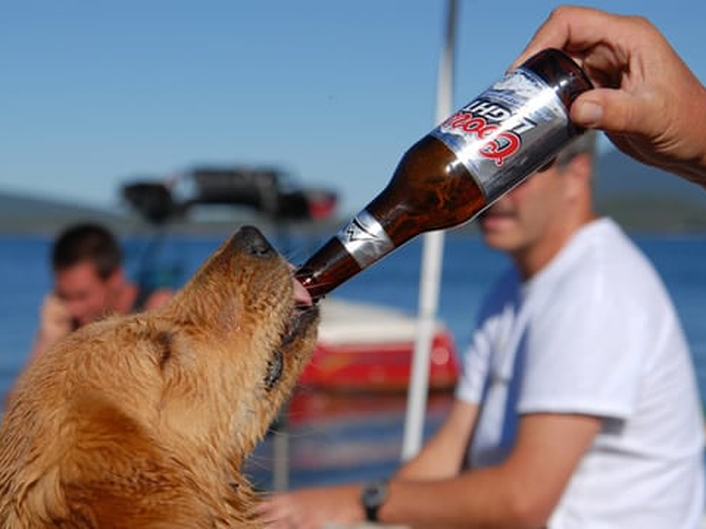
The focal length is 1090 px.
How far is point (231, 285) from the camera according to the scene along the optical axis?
105 inches

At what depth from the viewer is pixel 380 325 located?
17.1 metres

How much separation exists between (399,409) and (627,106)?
47.0 feet

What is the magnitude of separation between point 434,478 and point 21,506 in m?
2.01

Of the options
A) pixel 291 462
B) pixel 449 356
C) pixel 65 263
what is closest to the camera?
pixel 65 263

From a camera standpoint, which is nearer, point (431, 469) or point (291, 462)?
point (431, 469)

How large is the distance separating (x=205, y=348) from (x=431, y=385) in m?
14.8

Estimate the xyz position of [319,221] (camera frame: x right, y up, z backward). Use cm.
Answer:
(-35, 46, -1168)

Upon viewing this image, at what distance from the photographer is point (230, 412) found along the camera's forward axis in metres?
2.57

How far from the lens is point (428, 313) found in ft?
19.4

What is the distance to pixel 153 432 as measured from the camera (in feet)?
7.87

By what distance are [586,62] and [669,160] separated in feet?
0.90

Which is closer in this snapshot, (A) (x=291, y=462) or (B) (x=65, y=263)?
(B) (x=65, y=263)

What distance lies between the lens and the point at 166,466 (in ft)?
7.52

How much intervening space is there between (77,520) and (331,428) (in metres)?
13.1

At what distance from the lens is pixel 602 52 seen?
2.23 m

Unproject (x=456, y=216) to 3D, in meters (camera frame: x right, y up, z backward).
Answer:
(0.22, 0.10, -2.34)

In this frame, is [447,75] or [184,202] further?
[184,202]

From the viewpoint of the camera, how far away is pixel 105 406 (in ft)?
7.67

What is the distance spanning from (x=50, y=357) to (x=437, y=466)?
1857 mm

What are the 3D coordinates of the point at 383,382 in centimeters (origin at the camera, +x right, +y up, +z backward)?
(47, -185, -1706)

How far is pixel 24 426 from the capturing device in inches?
93.8

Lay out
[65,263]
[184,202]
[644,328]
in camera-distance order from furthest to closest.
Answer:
[184,202] → [65,263] → [644,328]
